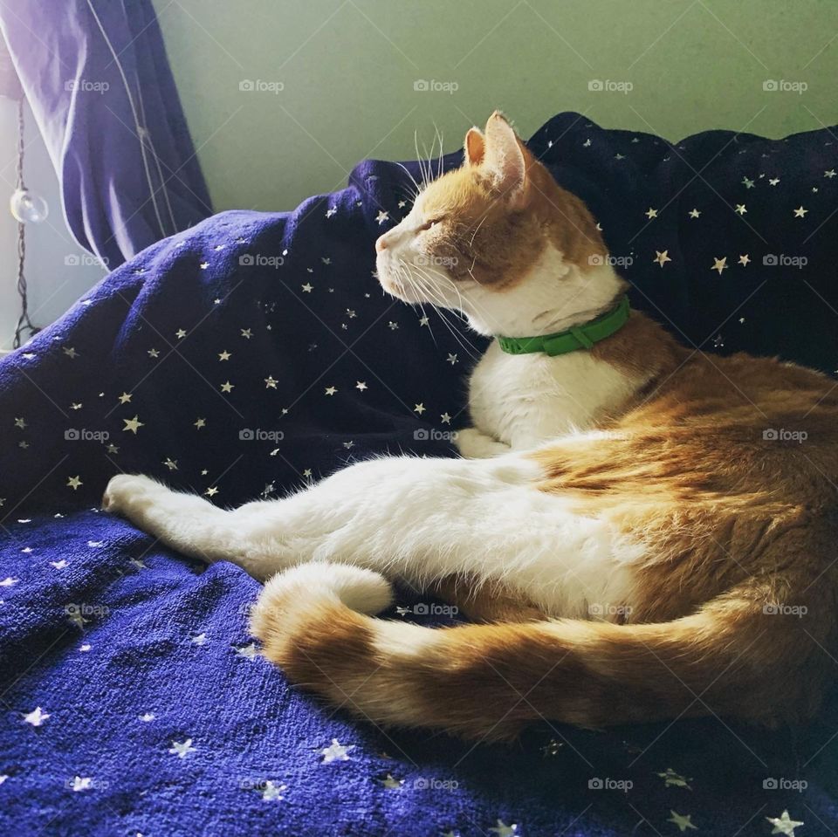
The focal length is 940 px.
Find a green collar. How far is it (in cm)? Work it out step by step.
Location: (571, 335)
Edges: (506, 353), (627, 318)
Apparent size = sqrt((627 - 506)**2 + (353 - 318)**2) = 126 px
Actual size ~ 7.3 cm
Depth = focal length * actual size / apparent size = 940 * 7.3 / 126 = 54.5 cm
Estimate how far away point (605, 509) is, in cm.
43.0
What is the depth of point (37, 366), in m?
0.52
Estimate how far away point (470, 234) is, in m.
0.53
